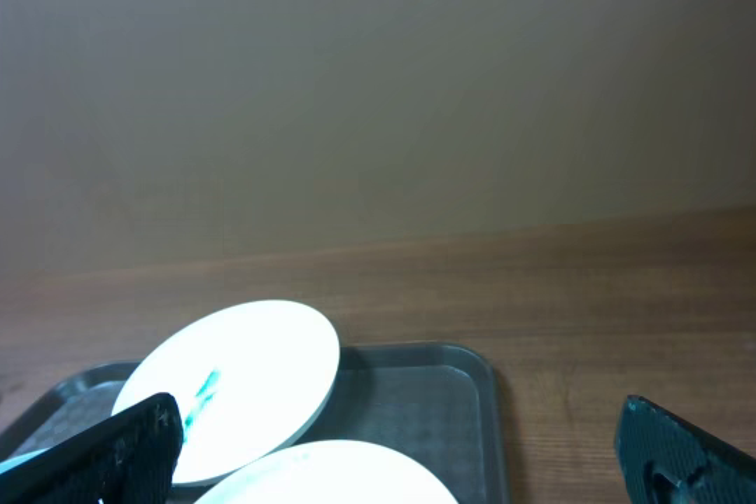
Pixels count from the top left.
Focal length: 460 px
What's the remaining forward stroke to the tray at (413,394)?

20.9 centimeters.

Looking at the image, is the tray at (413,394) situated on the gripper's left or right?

Right.

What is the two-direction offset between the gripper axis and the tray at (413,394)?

Right: 1.0 centimeters, then down: 18.3 centimeters.

